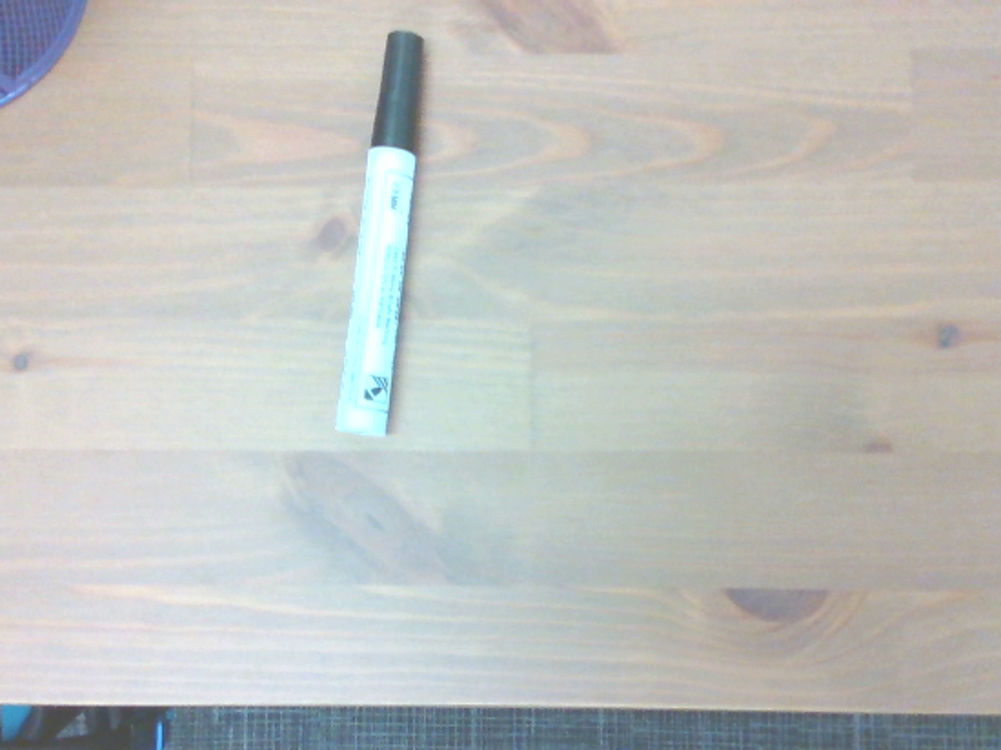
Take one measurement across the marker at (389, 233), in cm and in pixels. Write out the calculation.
Physical span: about 1.5 cm
Edge pixels: (361, 230), (406, 235)
Span in pixels = sqrt((406 - 361)^2 + (235 - 230)^2) = 45 px
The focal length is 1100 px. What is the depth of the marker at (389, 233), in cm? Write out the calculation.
Distance = focal length * physical span / span in pixels = 1100 * 1.5 / 45 = 36.7 cm
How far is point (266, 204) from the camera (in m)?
0.378
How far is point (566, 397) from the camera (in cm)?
37.5
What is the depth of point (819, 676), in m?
0.372
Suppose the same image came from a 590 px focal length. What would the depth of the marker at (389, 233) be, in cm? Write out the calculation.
Distance = focal length * physical span / span in pixels = 590 * 1.5 / 45 = 19.7 cm
